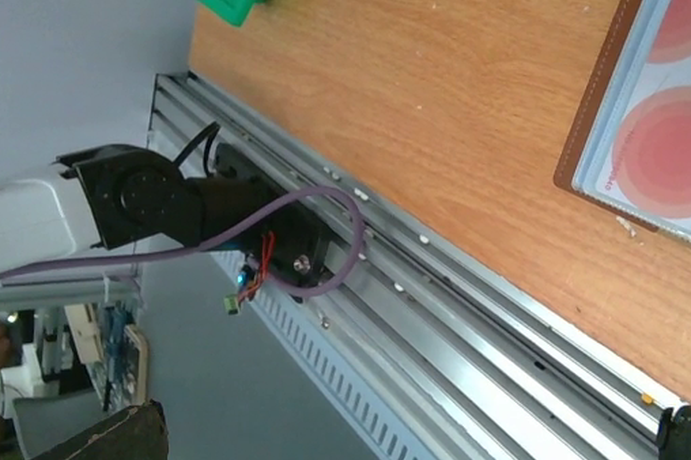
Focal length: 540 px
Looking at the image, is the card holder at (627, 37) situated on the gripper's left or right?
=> right
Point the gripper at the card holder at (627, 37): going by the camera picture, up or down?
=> up
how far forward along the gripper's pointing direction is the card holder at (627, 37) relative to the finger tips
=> 17.8 centimeters
